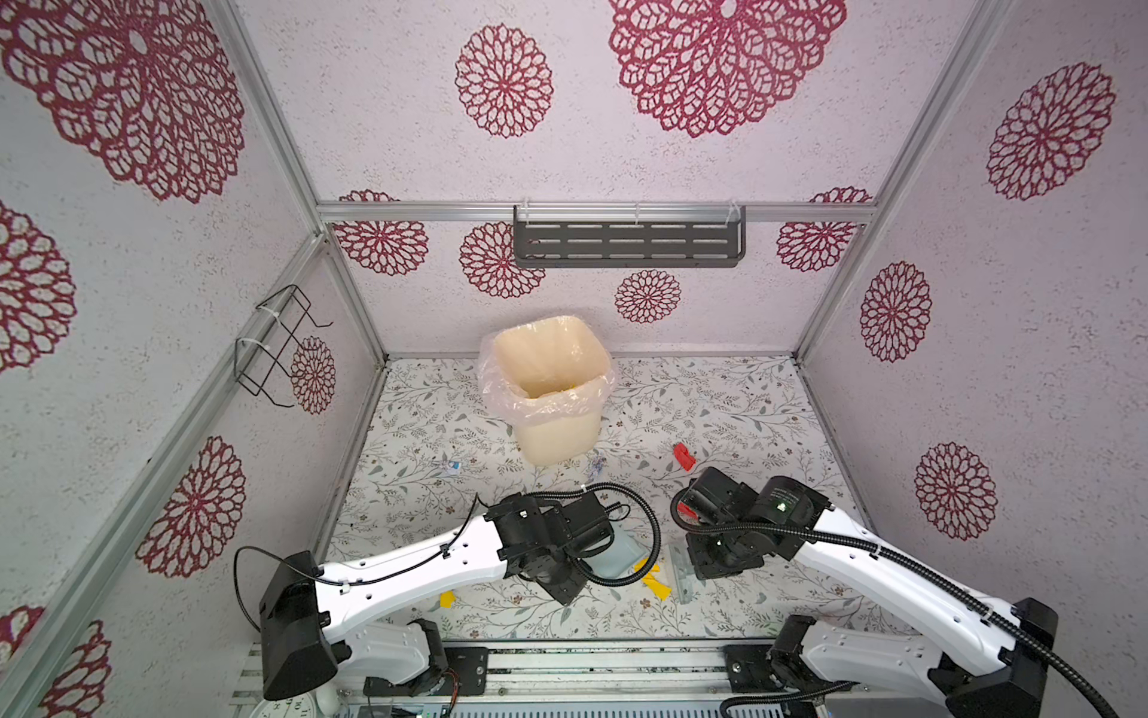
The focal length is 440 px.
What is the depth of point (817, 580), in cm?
86.3
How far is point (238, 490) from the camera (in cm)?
75.6
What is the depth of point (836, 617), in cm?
81.3
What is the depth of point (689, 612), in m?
0.82
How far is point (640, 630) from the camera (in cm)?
80.1
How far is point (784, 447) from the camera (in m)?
1.05
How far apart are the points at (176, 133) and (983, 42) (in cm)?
124.0
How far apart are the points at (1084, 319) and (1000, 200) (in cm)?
22.8
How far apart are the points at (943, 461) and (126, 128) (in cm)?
134.6
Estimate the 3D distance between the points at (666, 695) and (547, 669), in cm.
20.5
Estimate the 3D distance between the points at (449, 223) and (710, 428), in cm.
76.7
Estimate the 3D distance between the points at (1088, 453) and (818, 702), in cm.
52.8
